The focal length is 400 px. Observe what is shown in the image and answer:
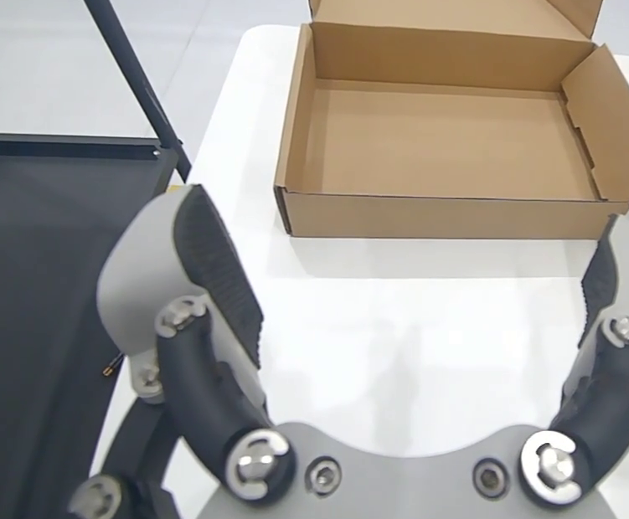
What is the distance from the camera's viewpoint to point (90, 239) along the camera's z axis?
0.55 m

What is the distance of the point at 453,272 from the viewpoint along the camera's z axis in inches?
12.65

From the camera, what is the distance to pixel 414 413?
0.28 m

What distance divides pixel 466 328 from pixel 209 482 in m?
0.20

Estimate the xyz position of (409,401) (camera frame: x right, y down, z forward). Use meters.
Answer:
(0.065, 0.097, 0.282)

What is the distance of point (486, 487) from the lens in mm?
63

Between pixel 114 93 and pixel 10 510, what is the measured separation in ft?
3.80

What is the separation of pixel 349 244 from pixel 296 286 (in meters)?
0.06

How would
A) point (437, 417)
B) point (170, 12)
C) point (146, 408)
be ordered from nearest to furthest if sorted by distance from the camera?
point (146, 408)
point (437, 417)
point (170, 12)

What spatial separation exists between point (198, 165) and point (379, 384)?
262mm

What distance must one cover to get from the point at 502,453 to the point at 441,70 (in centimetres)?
42.8

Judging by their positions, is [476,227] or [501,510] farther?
[476,227]

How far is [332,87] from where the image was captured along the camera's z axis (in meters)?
0.43

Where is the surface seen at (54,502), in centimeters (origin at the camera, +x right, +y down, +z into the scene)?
(-22.7, 21.2, 40.8)

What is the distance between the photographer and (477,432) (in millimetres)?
269

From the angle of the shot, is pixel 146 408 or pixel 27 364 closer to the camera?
pixel 146 408

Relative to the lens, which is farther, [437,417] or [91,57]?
[91,57]

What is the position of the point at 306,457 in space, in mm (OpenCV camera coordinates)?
(-1, 32, 70)

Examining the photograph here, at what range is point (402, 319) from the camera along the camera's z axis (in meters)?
0.31

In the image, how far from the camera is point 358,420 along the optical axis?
0.28 m

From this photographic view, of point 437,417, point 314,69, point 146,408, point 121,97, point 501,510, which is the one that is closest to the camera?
point 501,510

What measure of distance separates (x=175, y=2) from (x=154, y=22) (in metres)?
0.14

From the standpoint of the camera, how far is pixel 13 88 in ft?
4.21
